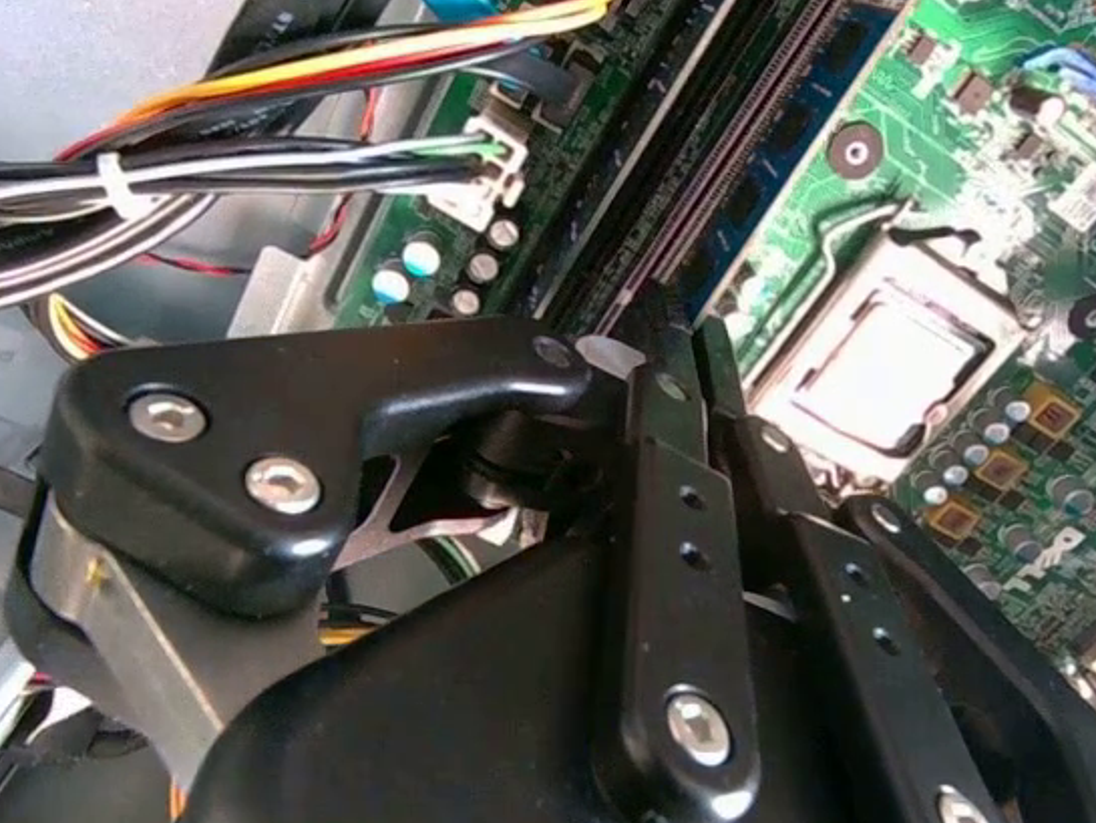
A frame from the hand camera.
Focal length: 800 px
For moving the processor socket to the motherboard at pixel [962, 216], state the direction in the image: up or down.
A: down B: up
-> B
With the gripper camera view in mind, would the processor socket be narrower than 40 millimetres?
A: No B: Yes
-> A
